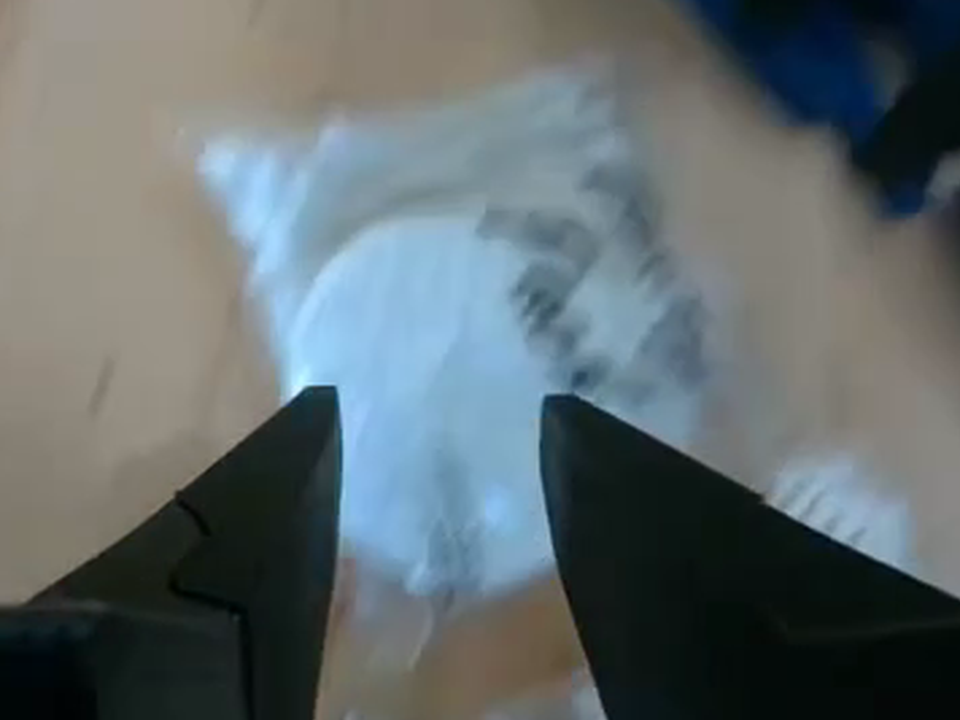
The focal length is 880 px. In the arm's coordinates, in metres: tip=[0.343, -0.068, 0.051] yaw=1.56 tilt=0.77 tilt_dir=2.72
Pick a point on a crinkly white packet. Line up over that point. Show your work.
Crinkly white packet: at (435, 346)
Going straight down, the gripper lands at: (332, 469)
Gap right in the picture ~ 0.019 m
Gap up in the picture ~ 0.022 m
Picture right, in the arm's axes = (cos(yaw), sin(yaw)) = (cos(1.56), sin(1.56)) = (0.011, 1.000)
Picture up, in the arm's axes = (-sin(yaw), cos(yaw)) = (-1.000, 0.011)
Move = gap right * picture right + gap up * picture up = 0.019 * (0.011, 1.000) + 0.022 * (-1.000, 0.011) = (-0.022, 0.019) m
New position = tip + move = (0.343, -0.068) + (-0.022, 0.019) = (0.321, -0.049) m
Distance to move = sqrt((-0.022)**2 + 0.019**2) = 0.029 m
Lined up before the move (within 0.02 m)? 0.029 >= 0.02, so no
